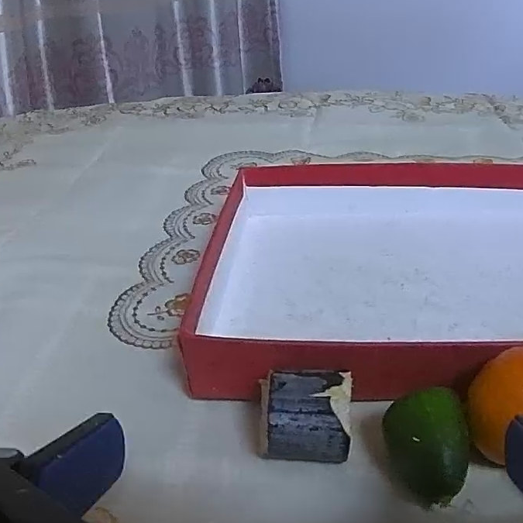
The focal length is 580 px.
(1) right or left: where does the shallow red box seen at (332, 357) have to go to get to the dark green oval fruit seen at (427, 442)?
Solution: right
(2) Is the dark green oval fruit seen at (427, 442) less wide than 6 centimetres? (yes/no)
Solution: yes
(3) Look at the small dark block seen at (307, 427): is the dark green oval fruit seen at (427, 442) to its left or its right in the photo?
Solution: right
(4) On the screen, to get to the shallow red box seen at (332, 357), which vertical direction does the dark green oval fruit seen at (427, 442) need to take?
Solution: up
